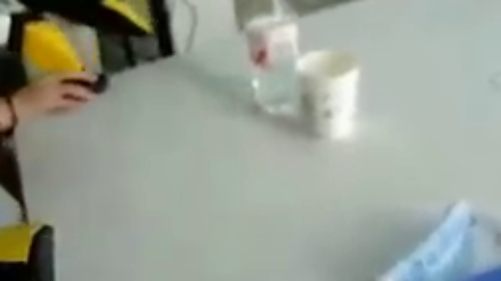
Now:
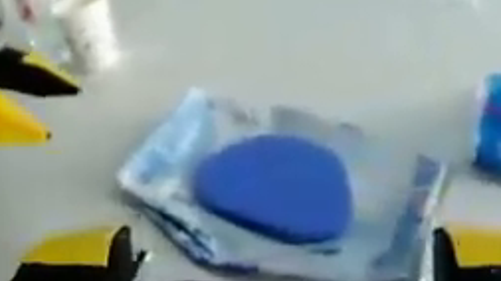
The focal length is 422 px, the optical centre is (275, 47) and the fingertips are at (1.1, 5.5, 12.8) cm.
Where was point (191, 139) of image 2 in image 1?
[452, 254]
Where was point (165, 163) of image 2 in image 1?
[426, 275]
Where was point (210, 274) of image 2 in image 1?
out of view
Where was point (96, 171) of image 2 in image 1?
[342, 262]
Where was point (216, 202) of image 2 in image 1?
out of view
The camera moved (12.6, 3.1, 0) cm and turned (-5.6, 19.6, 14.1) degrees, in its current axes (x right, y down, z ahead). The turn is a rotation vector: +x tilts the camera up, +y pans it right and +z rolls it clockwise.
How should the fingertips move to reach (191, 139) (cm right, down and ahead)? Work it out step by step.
In image 1: (452, 254)
Lens distortion: too large to triangulate
Estimated depth ≈ 30.9 cm
Right of the camera ≈ -6.4 cm
Down from the camera ≈ 7.0 cm
Offset = (right, down, depth) − fingertips = (-6.4, 7.0, 30.9) − (1.1, 5.5, 12.8) = (-7.5, 1.5, 18.1) cm
Between the fingers? no
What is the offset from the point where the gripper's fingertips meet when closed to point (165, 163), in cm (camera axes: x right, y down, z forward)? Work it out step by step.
In image 1: (426, 275)
Lens distortion: too large to triangulate
Estimated depth ≈ 29.2 cm
Right of the camera ≈ -8.0 cm
Down from the camera ≈ 8.5 cm
Offset = (right, down, depth) − fingertips = (-8.0, 8.5, 29.2) − (1.1, 5.5, 12.8) = (-9.1, 3.0, 16.4) cm
Between the fingers? no
